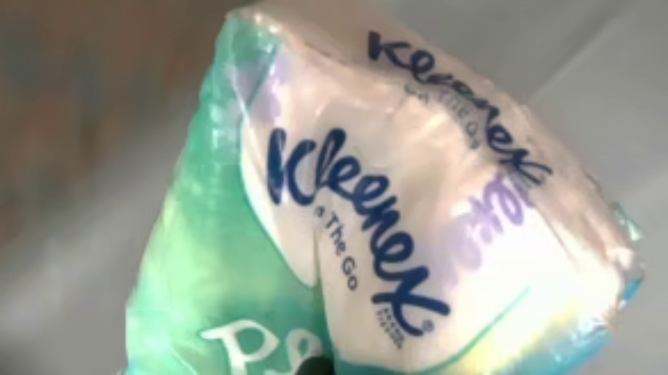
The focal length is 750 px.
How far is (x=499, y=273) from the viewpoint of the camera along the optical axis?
6.9cm

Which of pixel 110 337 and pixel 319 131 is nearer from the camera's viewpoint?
pixel 319 131

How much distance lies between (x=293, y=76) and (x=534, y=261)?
0.032 metres

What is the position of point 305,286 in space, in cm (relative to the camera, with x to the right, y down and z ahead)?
(-0.3, 1.1, 8.6)

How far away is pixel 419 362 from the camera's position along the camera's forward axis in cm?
7.1

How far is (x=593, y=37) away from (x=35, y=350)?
6.94 inches

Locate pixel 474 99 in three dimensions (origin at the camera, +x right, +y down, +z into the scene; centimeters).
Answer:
(1.5, -0.9, 7.8)

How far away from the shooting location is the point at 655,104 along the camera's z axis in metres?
0.176

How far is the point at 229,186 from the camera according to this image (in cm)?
8.9

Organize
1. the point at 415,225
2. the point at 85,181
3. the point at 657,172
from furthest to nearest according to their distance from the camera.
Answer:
1. the point at 85,181
2. the point at 657,172
3. the point at 415,225

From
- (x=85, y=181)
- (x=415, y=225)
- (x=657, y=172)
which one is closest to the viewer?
(x=415, y=225)

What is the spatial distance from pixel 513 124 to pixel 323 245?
0.077 feet

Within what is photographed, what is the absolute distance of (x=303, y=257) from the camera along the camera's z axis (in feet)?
0.271

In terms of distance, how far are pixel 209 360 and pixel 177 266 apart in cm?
1.2

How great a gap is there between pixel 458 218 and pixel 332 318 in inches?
0.68

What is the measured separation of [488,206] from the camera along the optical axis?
0.070 meters

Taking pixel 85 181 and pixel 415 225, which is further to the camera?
pixel 85 181

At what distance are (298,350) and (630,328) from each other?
12.0 centimetres

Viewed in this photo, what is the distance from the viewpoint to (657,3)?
17.4 cm

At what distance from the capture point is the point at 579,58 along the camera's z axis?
7.04 inches

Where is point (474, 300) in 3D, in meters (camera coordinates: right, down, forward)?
(0.013, 0.011, 0.070)

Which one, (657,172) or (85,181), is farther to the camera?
(85,181)

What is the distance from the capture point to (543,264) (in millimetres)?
68
